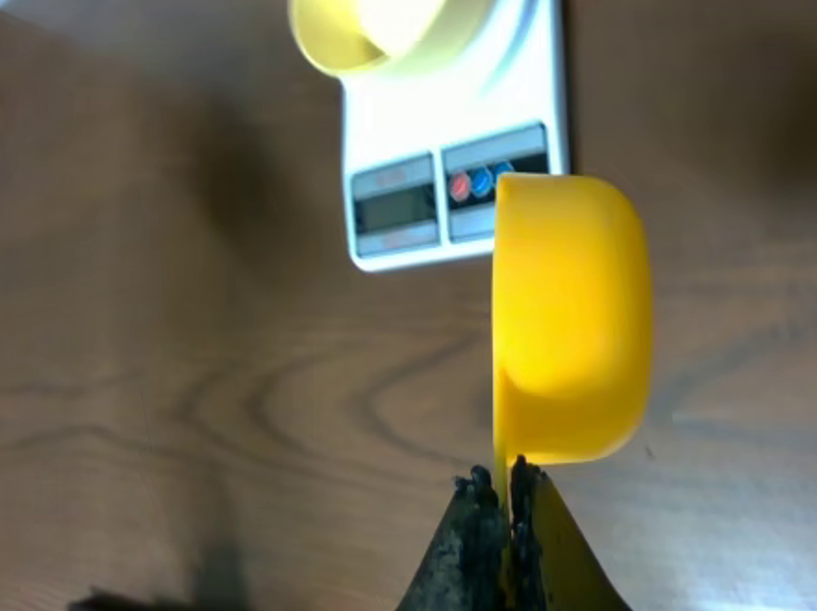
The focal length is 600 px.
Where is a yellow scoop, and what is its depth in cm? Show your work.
Pixel: (571, 299)
Edges: (493, 324), (651, 324)
Size in pixels = 651 - 493 = 158 px
Real size ≈ 2.8 cm
Depth = focal length × real size / size in pixels = 600 × 2.8 / 158 = 10.6 cm
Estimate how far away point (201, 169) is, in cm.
52.0
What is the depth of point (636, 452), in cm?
29.2
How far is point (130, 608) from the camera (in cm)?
51.7
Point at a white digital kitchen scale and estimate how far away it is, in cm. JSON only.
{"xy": [454, 126], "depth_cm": 34.3}
